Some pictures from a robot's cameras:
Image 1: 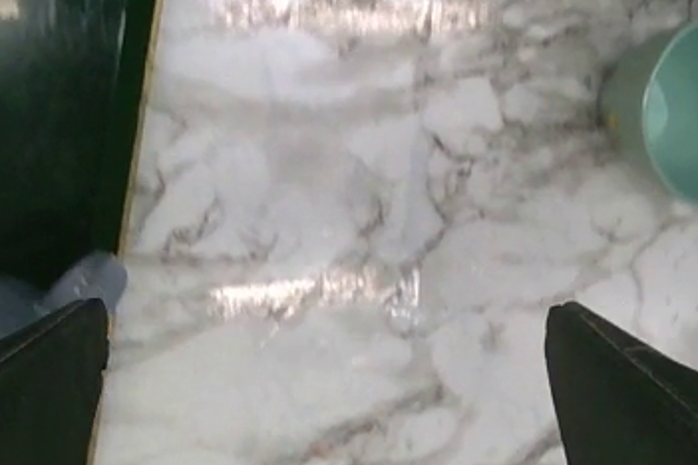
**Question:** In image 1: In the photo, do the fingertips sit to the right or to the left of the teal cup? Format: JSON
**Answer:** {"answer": "left"}

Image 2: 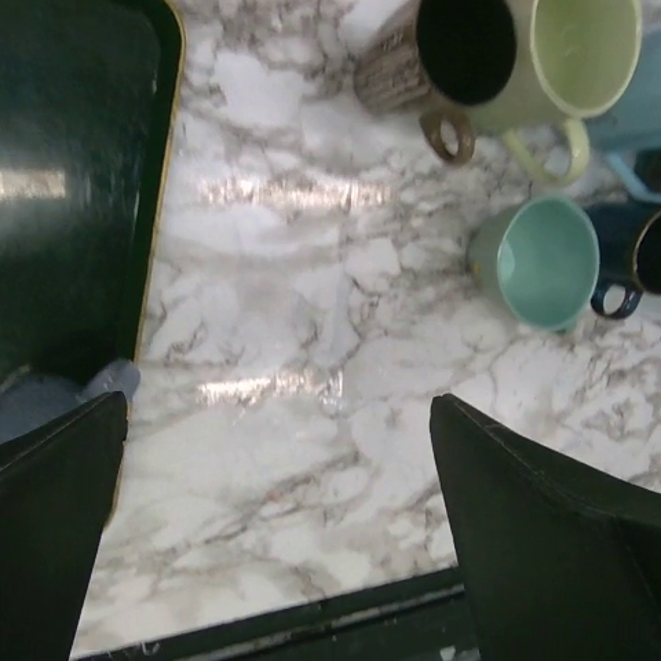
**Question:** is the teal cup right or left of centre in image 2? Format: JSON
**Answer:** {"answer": "right"}

